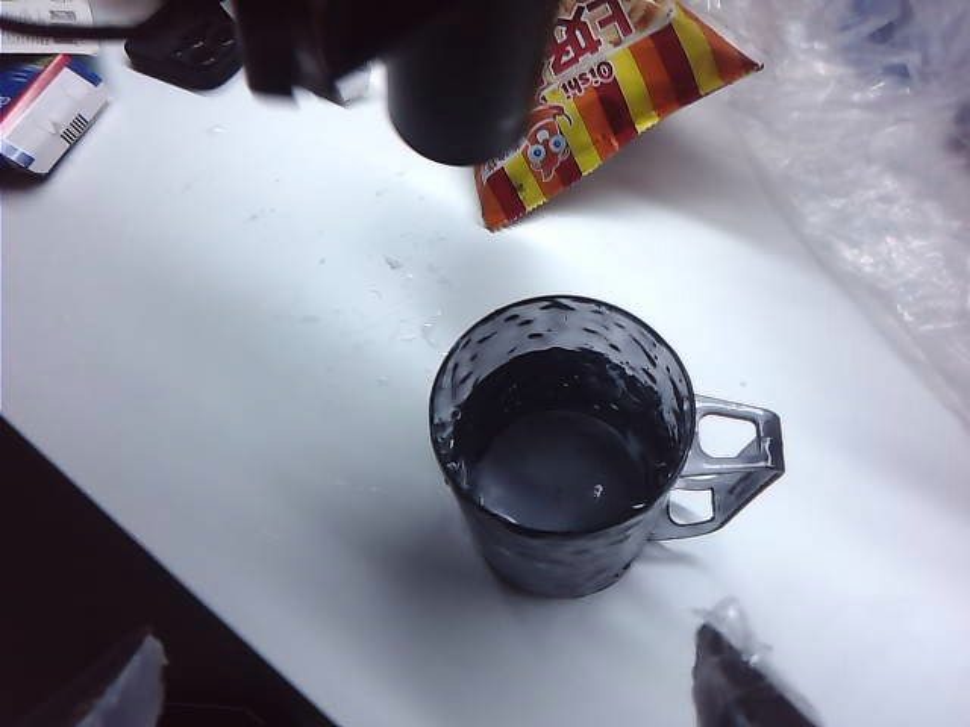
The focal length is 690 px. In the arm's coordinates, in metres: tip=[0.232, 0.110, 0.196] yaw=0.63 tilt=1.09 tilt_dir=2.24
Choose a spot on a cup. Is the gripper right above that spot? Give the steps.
Cup: at (567, 409)
Spot straight below the gripper: (509, 719)
Offset right in the image ≈ 0.024 m
Offset up in the image ≈ 0.110 m
Image right, in the arm's axes = (cos(yaw), sin(yaw)) = (cos(0.63), sin(0.63)) = (0.808, 0.589)
Image up, in the arm's axes = (-sin(yaw), cos(yaw)) = (-0.589, 0.808)
Move = offset right × image right + offset up × image up = 0.024 × (0.808, 0.589) + 0.110 × (-0.589, 0.808) = (-0.045, 0.103) m
Target = tip + move = (0.232, 0.110) + (-0.045, 0.103) = (0.187, 0.213) m
Distance to move = √((-0.045)² + 0.103²) = 0.112 m
Lined up (within 0.02 m)? 0.112 ≥ 0.02, so no
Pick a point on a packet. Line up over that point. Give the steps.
Packet: at (631, 61)
Spot straight below the gripper: (509, 719)
Offset right in the image ≈ 0.060 m
Offset up in the image ≈ 0.274 m
Image right, in the arm's axes = (cos(yaw), sin(yaw)) = (cos(0.63), sin(0.63)) = (0.808, 0.589)
Image up, in the arm's axes = (-sin(yaw), cos(yaw)) = (-0.589, 0.808)
Move = offset right × image right + offset up × image up = 0.060 × (0.808, 0.589) + 0.274 × (-0.589, 0.808) = (-0.113, 0.257) m
Target = tip + move = (0.232, 0.110) + (-0.113, 0.257) = (0.119, 0.367) m
Distance to move = √((-0.113)² + 0.257²) = 0.281 m
Already lined up (within 0.02 m)? 0.281 ≥ 0.02, so no
